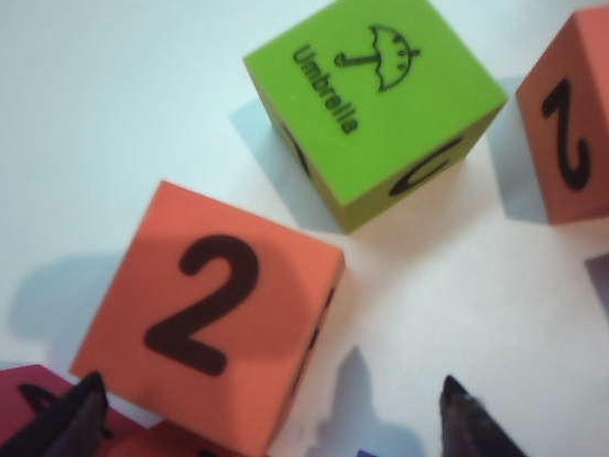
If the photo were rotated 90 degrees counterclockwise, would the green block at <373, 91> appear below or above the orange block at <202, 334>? above
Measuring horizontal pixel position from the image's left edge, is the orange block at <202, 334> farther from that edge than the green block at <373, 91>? no
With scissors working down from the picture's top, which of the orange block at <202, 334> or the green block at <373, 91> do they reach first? the green block
